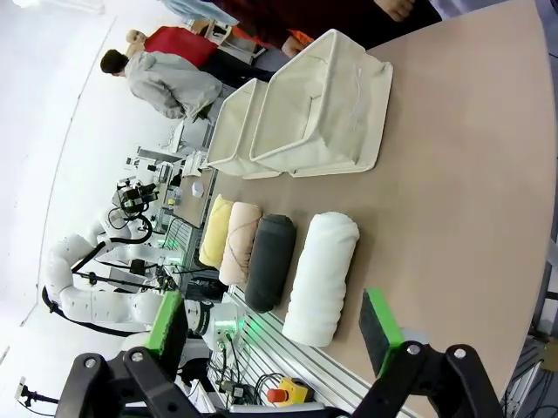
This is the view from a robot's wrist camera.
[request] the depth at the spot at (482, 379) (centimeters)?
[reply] 7.5 cm from the camera.
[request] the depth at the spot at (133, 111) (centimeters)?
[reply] 453.9 cm from the camera.
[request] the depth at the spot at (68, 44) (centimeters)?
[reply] 377.2 cm from the camera.
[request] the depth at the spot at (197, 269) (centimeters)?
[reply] 214.9 cm from the camera.
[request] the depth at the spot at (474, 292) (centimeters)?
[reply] 31.6 cm from the camera.
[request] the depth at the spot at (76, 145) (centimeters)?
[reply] 422.5 cm from the camera.
